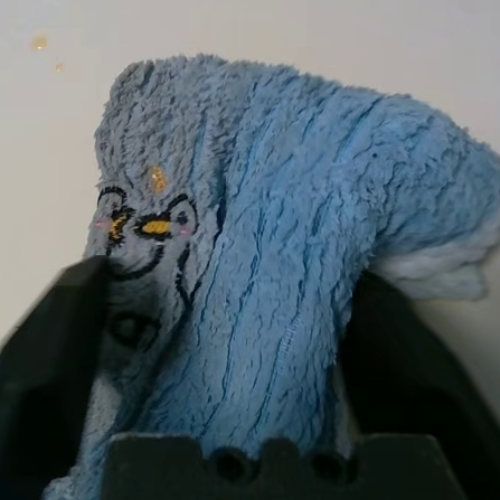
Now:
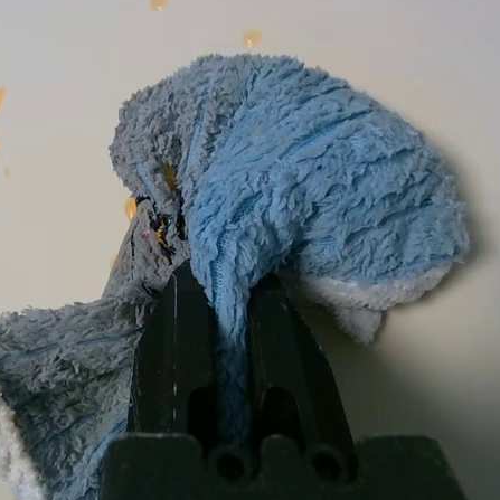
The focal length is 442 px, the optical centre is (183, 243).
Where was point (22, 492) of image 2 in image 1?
out of view
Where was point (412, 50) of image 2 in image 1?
[120, 19]
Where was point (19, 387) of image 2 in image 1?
moved
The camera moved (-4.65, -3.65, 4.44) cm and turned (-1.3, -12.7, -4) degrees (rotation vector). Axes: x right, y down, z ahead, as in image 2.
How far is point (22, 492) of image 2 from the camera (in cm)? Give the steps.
Same point in image 1: out of view, so can't triangulate
Depth by eye ≈ 9.6 cm
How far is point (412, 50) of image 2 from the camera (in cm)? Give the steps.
Same point in image 1: (120, 19)
Lens distortion: small
Corrected for the turn = (120, 19) rotated by (1.3, 12.7, 4) degrees = (235, 6)
Disparity in x = 235 − 412 = -177 px
Pixels from centre = 235 − 183 = 52 px
Depth = (focal length × move right − pixels from centre × move ahead) / disparity = (442 × (-4.65) − 52 × 4.44) / (-177) = (-2055.3 − 230.88) / (-177) = -2286.18 / (-177) = 12.9 cm
